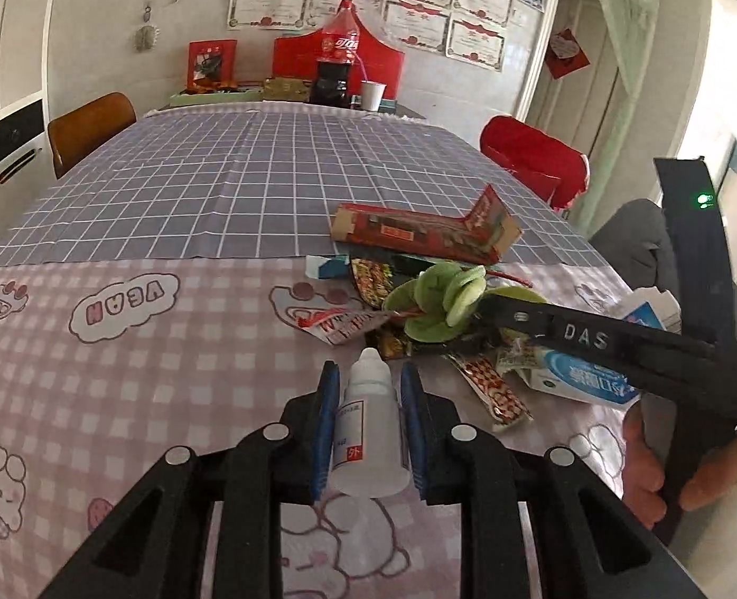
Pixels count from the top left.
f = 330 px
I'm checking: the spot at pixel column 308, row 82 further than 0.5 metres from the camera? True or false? true
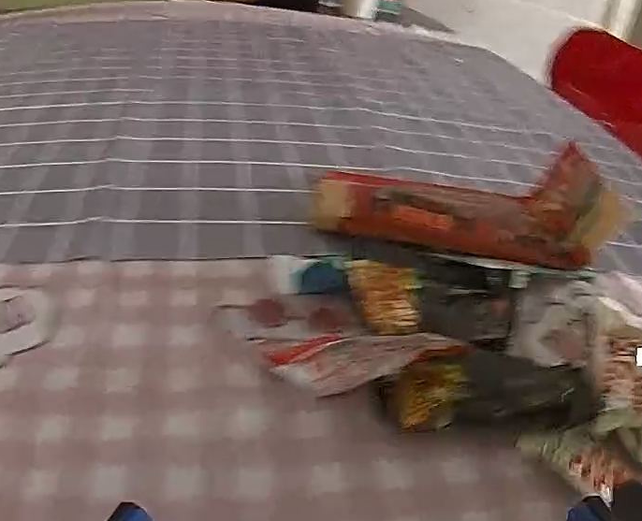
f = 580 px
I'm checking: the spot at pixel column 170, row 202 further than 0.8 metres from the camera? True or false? false
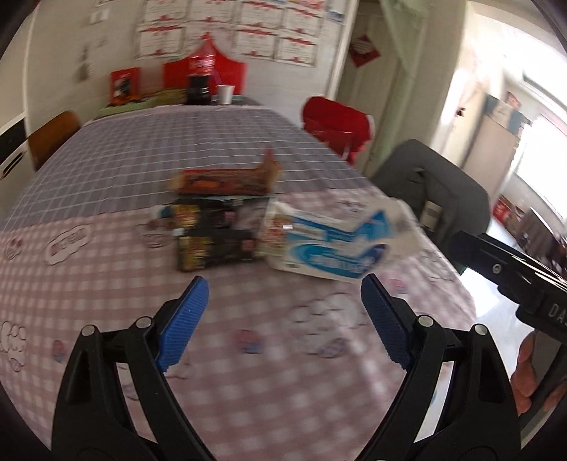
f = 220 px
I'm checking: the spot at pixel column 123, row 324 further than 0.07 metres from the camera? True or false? true
